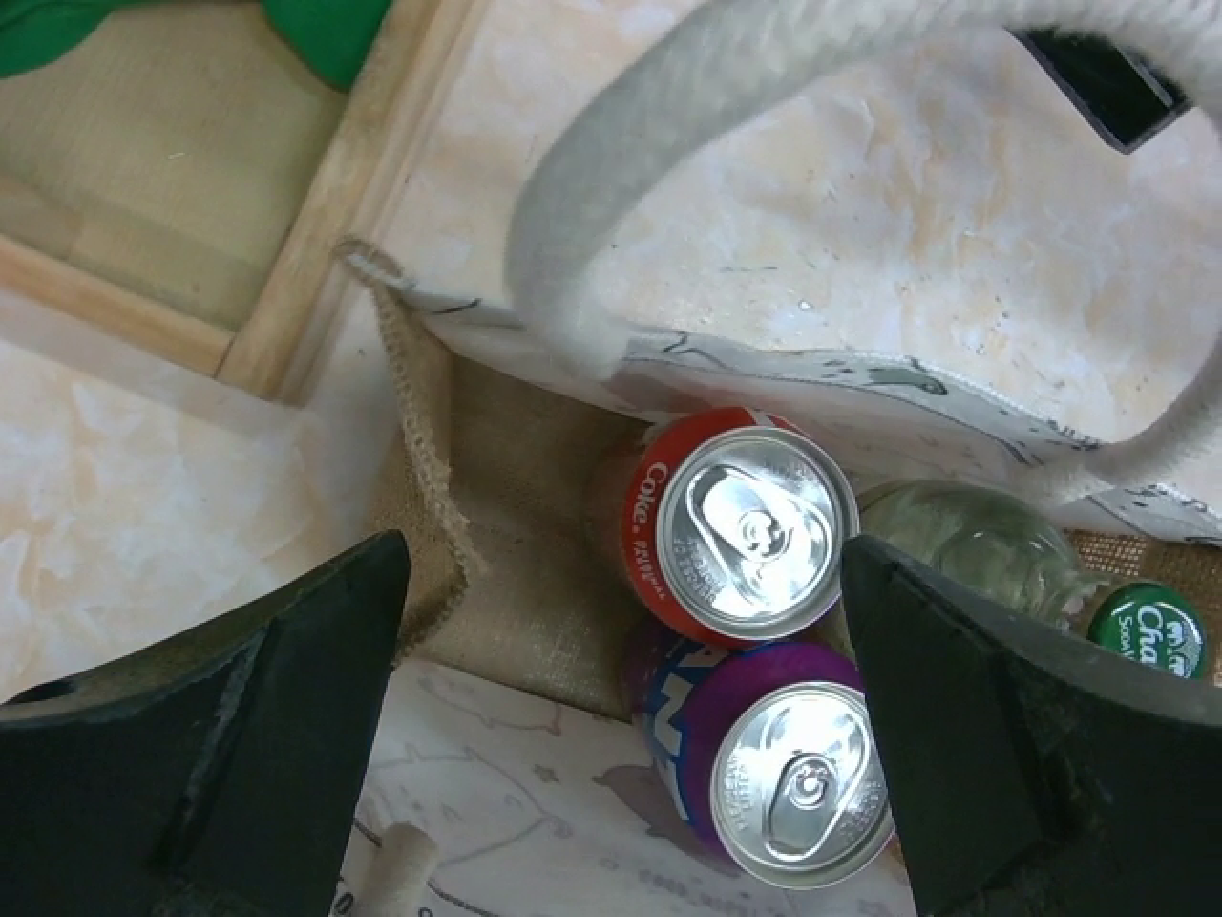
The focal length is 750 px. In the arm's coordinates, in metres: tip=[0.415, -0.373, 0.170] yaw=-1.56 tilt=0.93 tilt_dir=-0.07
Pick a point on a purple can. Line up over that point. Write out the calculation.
Purple can: at (757, 734)
Going straight down, the gripper lands at: (605, 540)
Error right in the image ≈ 0.037 m
Error up in the image ≈ -0.048 m
Image right, in the arm's axes = (cos(yaw), sin(yaw)) = (cos(-1.56), sin(-1.56)) = (0.011, -1.000)
Image up, in the arm's axes = (-sin(yaw), cos(yaw)) = (1.000, 0.011)
Move = error right * image right + error up * image up = 0.037 * (0.011, -1.000) + (-0.048) * (1.000, 0.011) = (-0.048, -0.038) m
Target = tip + move = (0.415, -0.373) + (-0.048, -0.038) = (0.367, -0.411) m
Length of the move = sqrt((-0.048)^2 + (-0.038)^2) = 0.061 m
Lined up before the move (within 0.02 m)? 0.061 >= 0.02, so no
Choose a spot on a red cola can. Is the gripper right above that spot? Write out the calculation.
Red cola can: at (722, 514)
Going straight down, the gripper lands at: (605, 540)
Error right in the image ≈ 0.027 m
Error up in the image ≈ 0.007 m
Image right, in the arm's axes = (cos(yaw), sin(yaw)) = (cos(-1.56), sin(-1.56)) = (0.011, -1.000)
Image up, in the arm's axes = (-sin(yaw), cos(yaw)) = (1.000, 0.011)
Move = error right * image right + error up * image up = 0.027 * (0.011, -1.000) + 0.007 * (1.000, 0.011) = (0.007, -0.027) m
Target = tip + move = (0.415, -0.373) + (0.007, -0.027) = (0.422, -0.400) m
Length of the move = sqrt(0.007^2 + (-0.027)^2) = 0.028 m
Lined up (within 0.02 m)? 0.028 >= 0.02, so no
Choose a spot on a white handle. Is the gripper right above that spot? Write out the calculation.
White handle: at (736, 58)
Going straight down, the gripper lands at: (605, 540)
Error right in the image ≈ 0.002 m
Error up in the image ≈ 0.049 m
Image right, in the arm's axes = (cos(yaw), sin(yaw)) = (cos(-1.56), sin(-1.56)) = (0.011, -1.000)
Image up, in the arm's axes = (-sin(yaw), cos(yaw)) = (1.000, 0.011)
Move = error right * image right + error up * image up = 0.002 * (0.011, -1.000) + 0.049 * (1.000, 0.011) = (0.049, -0.001) m
Target = tip + move = (0.415, -0.373) + (0.049, -0.001) = (0.464, -0.374) m
Length of the move = sqrt(0.049^2 + (-0.001)^2) = 0.049 m
Lined up (within 0.02 m)? 0.049 >= 0.02, so no
